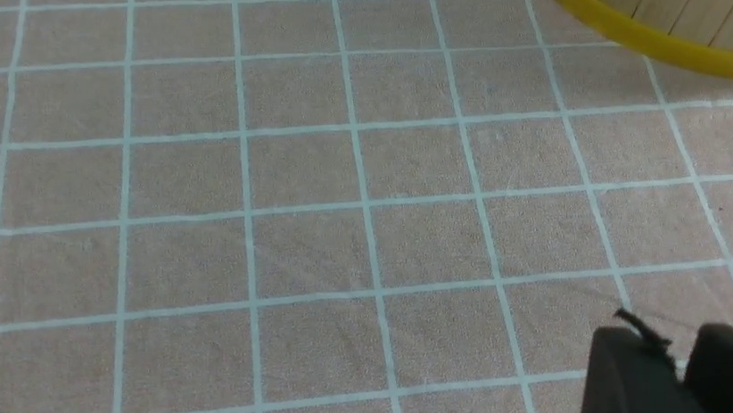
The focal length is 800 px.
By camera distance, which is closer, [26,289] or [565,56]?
[26,289]

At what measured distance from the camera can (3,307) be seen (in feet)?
0.978

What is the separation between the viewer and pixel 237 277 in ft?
1.019

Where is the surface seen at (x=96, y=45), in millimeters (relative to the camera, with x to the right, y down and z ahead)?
(-123, -74, 364)

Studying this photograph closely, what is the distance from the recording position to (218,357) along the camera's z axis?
0.294 metres

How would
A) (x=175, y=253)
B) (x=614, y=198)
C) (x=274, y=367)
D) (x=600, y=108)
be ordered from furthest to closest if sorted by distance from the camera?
(x=600, y=108) → (x=614, y=198) → (x=175, y=253) → (x=274, y=367)

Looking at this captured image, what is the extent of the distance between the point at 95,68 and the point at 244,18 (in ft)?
0.237

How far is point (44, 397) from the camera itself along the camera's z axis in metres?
0.283

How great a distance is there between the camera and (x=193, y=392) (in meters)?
0.287

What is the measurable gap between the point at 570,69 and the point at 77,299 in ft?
0.784

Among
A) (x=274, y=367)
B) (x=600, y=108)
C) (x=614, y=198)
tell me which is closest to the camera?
(x=274, y=367)

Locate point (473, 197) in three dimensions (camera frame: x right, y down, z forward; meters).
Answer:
(0.045, -0.004, 0.337)

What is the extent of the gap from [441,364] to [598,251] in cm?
8.3

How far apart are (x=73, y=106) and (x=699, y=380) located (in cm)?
30.1

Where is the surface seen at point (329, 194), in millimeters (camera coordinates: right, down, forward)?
(-15, -5, 333)

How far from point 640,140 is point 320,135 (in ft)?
0.465

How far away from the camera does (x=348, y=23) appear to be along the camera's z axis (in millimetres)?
382

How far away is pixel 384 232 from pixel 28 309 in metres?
0.138

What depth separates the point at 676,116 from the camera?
36.8cm

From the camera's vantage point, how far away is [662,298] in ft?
1.049

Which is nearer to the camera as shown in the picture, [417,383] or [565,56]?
[417,383]

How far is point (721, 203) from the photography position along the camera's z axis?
34.5 centimetres
